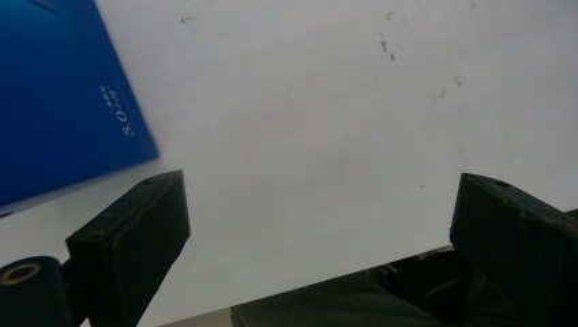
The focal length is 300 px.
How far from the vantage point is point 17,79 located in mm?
128

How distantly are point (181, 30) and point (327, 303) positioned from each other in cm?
32.3

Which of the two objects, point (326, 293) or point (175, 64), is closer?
point (175, 64)

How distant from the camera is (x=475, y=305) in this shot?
0.414m

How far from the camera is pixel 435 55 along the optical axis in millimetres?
212

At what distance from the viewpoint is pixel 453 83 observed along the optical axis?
21.5 centimetres

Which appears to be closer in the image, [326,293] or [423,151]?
[423,151]

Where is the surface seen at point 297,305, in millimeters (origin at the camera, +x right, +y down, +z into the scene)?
(10, 167, 346)

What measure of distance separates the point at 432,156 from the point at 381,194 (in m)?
0.048

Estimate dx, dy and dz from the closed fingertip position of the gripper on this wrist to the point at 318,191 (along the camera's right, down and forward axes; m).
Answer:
(0.013, 0.014, 0.117)

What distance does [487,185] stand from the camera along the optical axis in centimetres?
7.5

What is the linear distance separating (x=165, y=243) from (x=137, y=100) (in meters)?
0.174

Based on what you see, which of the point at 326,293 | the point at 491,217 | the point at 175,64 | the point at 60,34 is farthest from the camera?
the point at 326,293

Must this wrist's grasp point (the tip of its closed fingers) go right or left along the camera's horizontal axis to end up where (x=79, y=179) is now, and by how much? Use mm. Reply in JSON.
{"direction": "left", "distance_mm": 113}

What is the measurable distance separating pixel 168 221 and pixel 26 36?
13.0cm

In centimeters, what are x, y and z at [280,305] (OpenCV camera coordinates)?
(-1.1, 16.7, 34.6)

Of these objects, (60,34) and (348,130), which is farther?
(348,130)

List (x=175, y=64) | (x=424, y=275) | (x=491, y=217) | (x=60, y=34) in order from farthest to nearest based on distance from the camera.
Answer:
(x=424, y=275) → (x=175, y=64) → (x=60, y=34) → (x=491, y=217)

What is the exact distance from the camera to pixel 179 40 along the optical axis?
0.213 metres

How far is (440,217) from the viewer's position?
0.762 ft

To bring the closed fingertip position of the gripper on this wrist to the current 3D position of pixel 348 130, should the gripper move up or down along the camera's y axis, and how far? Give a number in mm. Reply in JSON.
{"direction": "up", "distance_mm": 33}

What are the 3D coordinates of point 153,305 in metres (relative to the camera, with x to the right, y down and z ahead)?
(-0.115, 0.120, 0.249)

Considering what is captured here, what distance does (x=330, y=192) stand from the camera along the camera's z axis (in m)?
0.230

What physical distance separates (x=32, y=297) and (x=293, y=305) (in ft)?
1.089

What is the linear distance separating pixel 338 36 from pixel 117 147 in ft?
0.540

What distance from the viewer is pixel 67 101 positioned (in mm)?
151

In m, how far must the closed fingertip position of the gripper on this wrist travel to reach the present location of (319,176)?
0.116
